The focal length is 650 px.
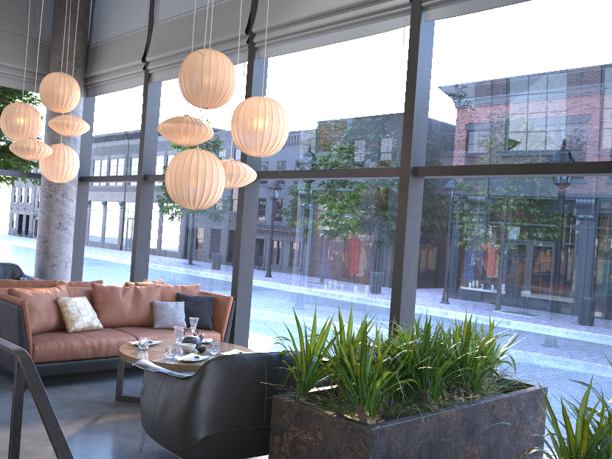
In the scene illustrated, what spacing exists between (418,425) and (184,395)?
1.27m

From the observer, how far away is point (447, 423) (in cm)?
355

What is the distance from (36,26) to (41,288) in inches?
200

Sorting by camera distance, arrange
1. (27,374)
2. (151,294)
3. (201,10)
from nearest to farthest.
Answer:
1. (27,374)
2. (151,294)
3. (201,10)

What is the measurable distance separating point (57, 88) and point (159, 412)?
16.7ft

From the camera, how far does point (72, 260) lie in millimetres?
9502

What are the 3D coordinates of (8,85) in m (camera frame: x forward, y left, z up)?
(9.04, 4.17, 2.02)

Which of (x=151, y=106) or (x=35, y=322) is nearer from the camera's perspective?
(x=35, y=322)

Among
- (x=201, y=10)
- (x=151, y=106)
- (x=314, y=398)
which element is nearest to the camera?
(x=314, y=398)

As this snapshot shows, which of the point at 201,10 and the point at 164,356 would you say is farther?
the point at 201,10

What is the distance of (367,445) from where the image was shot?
10.2ft

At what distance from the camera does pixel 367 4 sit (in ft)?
18.7

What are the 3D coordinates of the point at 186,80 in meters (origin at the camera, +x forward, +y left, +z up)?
(5.13, 0.94, 1.18)

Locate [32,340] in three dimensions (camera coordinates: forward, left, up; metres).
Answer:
(5.25, 2.23, -0.90)

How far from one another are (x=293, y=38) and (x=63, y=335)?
3496mm

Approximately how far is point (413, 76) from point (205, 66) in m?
1.66

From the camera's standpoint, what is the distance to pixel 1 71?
29.2 feet

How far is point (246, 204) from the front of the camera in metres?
6.76

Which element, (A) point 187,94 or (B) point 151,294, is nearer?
(A) point 187,94

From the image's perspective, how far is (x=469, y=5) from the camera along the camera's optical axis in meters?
5.00

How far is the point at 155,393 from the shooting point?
3.81 m

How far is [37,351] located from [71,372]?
36 cm

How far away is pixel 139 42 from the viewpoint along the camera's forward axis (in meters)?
8.42
